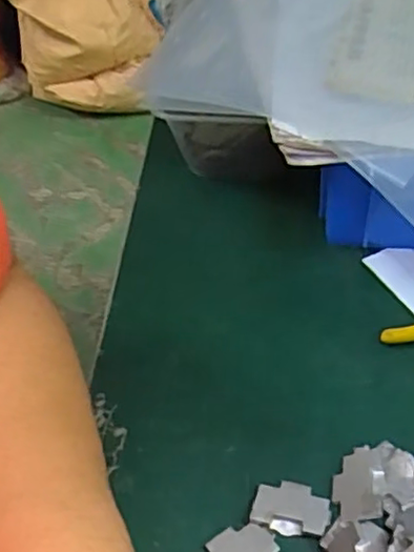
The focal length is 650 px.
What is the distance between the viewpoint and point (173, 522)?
300 mm

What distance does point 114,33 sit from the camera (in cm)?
196.1

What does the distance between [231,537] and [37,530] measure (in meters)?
0.117

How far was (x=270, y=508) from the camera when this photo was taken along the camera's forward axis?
295 millimetres

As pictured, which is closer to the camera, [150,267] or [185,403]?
[185,403]

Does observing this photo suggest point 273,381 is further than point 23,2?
No

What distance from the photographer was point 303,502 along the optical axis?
11.68 inches

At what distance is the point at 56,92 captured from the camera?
2.064 m

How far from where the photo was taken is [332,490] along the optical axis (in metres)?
0.299

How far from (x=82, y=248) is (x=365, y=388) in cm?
129.1

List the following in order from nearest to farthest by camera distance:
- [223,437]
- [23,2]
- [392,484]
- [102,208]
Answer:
1. [392,484]
2. [223,437]
3. [102,208]
4. [23,2]

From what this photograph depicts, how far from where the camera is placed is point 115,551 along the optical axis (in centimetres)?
20.0

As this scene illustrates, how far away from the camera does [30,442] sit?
0.227 metres

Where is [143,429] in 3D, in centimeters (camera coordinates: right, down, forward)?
(-3.3, 8.0, 33.7)

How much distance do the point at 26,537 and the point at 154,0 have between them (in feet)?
6.627

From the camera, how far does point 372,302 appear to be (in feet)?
1.250

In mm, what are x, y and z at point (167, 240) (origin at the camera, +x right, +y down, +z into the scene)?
(-26, -23, 454)

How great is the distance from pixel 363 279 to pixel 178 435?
0.491ft

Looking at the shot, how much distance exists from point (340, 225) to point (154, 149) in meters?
0.151

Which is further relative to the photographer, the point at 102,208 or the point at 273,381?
the point at 102,208

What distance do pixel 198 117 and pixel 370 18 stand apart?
11.8cm

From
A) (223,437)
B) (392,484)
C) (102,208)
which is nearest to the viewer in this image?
(392,484)

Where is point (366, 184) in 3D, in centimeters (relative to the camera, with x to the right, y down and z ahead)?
(8.4, -4.8, 34.4)
